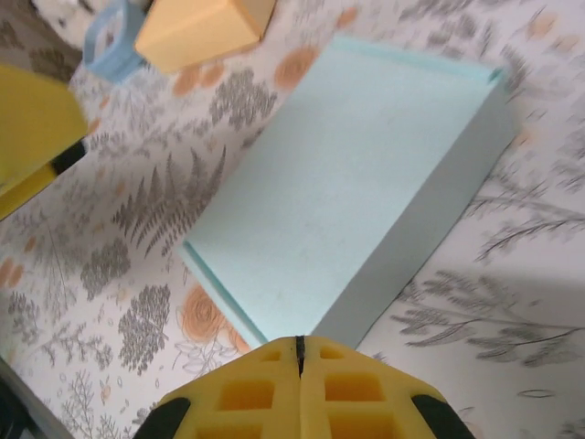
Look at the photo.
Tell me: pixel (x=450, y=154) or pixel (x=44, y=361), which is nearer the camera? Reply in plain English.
Should be pixel (x=450, y=154).

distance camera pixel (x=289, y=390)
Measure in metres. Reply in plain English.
Pixel (x=289, y=390) sits about 0.065 meters away.

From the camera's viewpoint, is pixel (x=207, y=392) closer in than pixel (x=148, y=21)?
yep

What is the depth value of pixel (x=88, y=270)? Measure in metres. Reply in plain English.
It's 0.330 meters away.

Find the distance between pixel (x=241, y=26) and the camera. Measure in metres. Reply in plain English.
About 0.308 meters from the camera.

